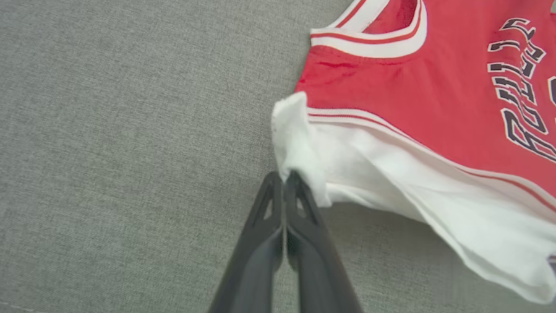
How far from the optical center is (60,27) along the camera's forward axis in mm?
178

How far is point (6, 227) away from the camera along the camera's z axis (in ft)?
0.455

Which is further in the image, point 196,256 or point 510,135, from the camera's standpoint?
point 510,135

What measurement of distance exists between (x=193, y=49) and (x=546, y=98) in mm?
300

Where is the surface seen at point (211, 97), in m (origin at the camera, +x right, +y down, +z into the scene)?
(-0.040, -0.036, 0.183)

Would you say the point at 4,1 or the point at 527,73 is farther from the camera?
the point at 527,73

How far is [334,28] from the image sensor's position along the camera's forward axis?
222 millimetres

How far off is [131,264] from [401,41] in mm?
236

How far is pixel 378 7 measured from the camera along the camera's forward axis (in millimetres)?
246

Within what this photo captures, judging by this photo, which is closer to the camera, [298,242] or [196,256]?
[298,242]

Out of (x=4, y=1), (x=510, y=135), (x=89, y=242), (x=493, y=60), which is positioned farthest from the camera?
(x=493, y=60)

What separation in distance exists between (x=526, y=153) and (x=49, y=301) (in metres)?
0.311

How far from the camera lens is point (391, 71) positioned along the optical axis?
22.3cm

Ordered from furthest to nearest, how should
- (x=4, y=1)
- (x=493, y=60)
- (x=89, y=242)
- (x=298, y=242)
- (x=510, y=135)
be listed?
(x=493, y=60), (x=510, y=135), (x=4, y=1), (x=89, y=242), (x=298, y=242)

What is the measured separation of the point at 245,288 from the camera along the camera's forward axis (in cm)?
6.3

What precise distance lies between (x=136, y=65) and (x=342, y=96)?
0.131 m

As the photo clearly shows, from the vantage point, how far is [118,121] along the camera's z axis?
6.53 inches

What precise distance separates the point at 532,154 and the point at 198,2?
26.6 centimetres

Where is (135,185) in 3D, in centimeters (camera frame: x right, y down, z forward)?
(-7.6, 1.5, 15.8)

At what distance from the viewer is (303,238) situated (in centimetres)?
7.6

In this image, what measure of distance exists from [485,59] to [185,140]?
0.257 m

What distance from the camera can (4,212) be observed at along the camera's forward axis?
0.459ft

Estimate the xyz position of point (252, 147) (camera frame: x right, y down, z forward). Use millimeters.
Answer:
(-15, -5, 179)
